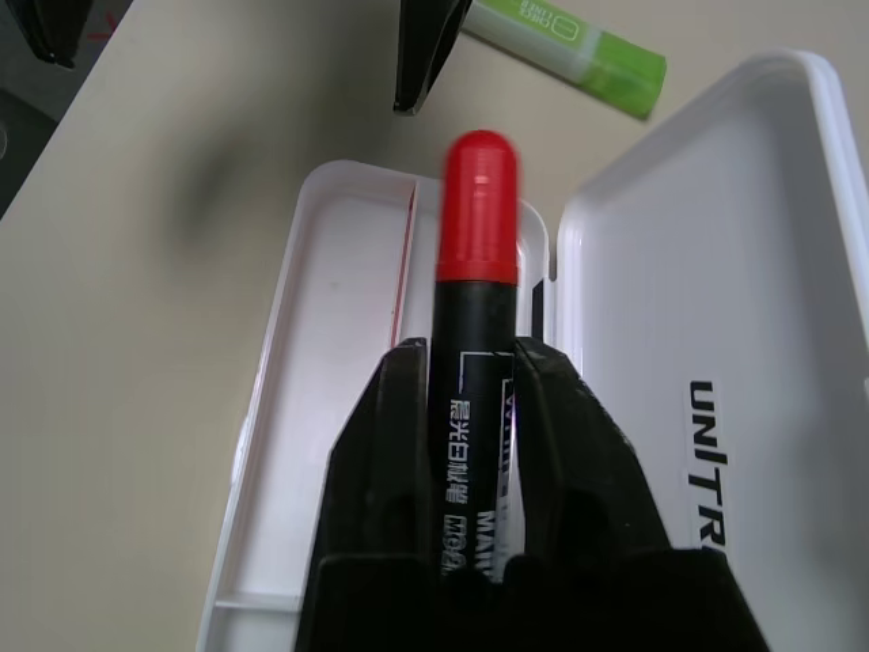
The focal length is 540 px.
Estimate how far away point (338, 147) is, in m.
0.20
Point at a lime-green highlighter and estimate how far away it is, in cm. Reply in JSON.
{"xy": [562, 48], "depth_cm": 22.5}
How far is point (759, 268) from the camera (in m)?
0.12
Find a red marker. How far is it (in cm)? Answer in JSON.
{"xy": [478, 204], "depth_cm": 11.6}
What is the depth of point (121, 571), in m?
0.14
